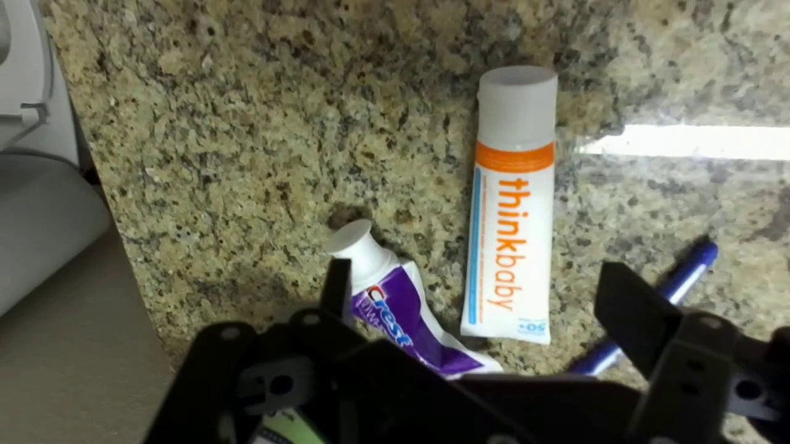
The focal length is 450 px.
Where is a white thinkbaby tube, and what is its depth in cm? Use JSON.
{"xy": [512, 246], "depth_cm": 23.4}
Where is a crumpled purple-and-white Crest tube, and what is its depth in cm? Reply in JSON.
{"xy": [395, 309], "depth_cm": 26.2}
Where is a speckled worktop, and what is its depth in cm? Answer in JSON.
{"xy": [247, 135], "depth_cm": 27.6}
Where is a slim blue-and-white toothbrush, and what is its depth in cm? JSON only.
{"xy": [691, 275], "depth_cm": 23.0}
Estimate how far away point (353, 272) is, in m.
0.251
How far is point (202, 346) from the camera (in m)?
0.102
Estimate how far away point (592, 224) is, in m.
0.242
